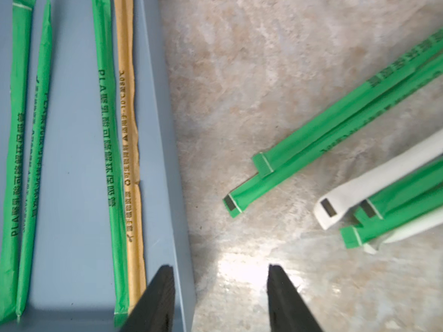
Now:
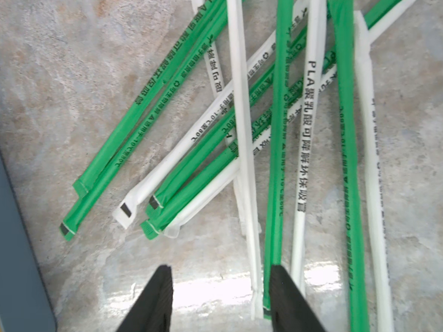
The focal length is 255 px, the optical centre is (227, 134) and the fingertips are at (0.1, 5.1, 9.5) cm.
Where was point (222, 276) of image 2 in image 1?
[413, 312]
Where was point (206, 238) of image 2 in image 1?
[406, 264]
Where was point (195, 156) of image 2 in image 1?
[439, 170]
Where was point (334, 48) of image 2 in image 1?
out of view
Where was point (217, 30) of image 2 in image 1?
out of view
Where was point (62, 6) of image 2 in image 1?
out of view
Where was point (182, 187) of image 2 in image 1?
[411, 201]
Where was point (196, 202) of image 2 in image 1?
[423, 223]
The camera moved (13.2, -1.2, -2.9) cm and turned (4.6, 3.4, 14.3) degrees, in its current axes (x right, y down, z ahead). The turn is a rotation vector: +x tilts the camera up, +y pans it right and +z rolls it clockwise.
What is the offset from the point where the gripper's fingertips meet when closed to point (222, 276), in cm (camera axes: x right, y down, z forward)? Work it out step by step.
Same point in image 1: (413, 312)
Lens distortion: small
With the camera's turn undone = (413, 312) rotated by (-4.6, -3.4, -14.3) degrees = (440, 283)
Disparity in x = 440 - 222 = 218 px
Pixels from centre = 440 - 227 = 213 px
Depth = (focal length * move right - pixels from centre * move ahead) / disparity = (255 * 13.2 - 213 * (-2.9)) / 218 = (3366 - (-617.7)) / 218 = 3983.7 / 218 = 18.3 cm
Right of the camera ~ -0.3 cm
Down from the camera ~ 9.5 cm
Offset = (right, down, depth) - fingertips = (-0.3, 9.5, 18.3) - (0.1, 5.1, 9.5) = (-0.4, 4.4, 8.8) cm
Between the fingers? no
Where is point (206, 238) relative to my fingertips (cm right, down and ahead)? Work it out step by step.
Same point in image 1: (406, 264)
Lens distortion: small
With the camera's turn undone = (406, 264) rotated by (-4.6, -3.4, -14.3) degrees = (419, 237)
Disparity in x = 419 - 206 = 213 px
Pixels from centre = 419 - 227 = 192 px
Depth = (focal length * move right - pixels from centre * move ahead) / disparity = (255 * 13.2 - 192 * (-2.9)) / 213 = (3366 - (-556.8)) / 213 = 3922.8 / 213 = 18.4 cm
Right of the camera ~ -1.5 cm
Down from the camera ~ 7.0 cm
Offset = (right, down, depth) - fingertips = (-1.5, 7.0, 18.4) - (0.1, 5.1, 9.5) = (-1.6, 1.9, 8.9) cm
Between the fingers? no
